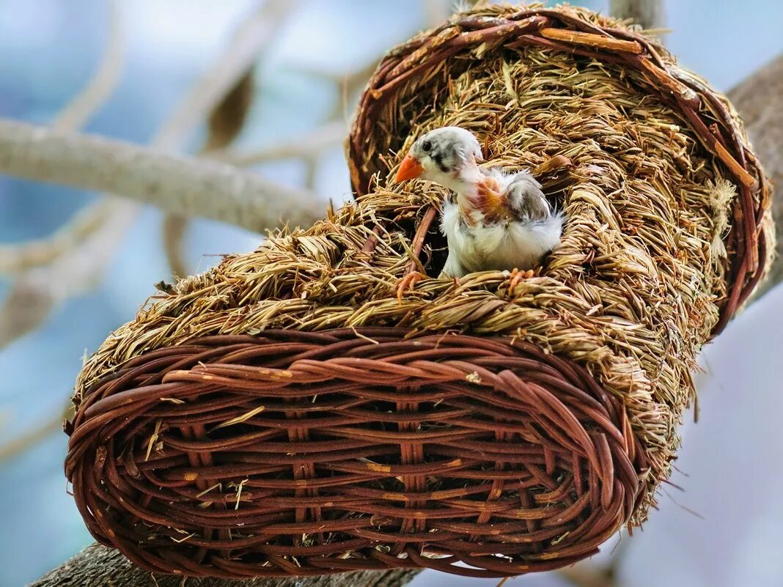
<question>Which is the closer of the two, the surface at (614, 178) or the surface at (386, 426)?
(1) the surface at (614, 178)
(2) the surface at (386, 426)</question>
<answer>2</answer>
<question>How far into the scene is the baby bird, counting from the camera?
(1) 41.0 cm
(2) 24.8 cm</question>
<answer>1</answer>
<question>Next, the distance between the baby bird @ (482, 207) and the surface at (614, 178).
(1) 1.2 cm
(2) 3.0 cm
(3) 1.9 cm
(4) 4.7 cm</question>
<answer>4</answer>
<question>the camera and the surface at (303, 313) less than 20 cm apart?
(1) Yes
(2) No</question>
<answer>2</answer>
<question>How far away from the viewer does the surface at (588, 457) sit?
(1) 35.0 cm
(2) 69.3 cm</question>
<answer>1</answer>
